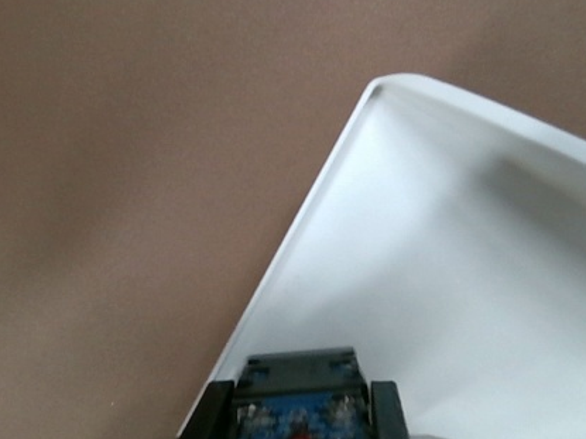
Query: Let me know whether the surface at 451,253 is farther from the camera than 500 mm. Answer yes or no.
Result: No
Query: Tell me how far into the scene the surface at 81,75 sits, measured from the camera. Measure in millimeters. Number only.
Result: 232
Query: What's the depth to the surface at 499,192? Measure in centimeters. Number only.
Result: 21.3
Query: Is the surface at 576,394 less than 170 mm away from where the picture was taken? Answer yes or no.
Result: No
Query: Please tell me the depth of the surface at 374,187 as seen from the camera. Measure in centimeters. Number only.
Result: 22.1
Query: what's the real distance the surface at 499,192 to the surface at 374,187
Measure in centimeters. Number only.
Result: 5.0
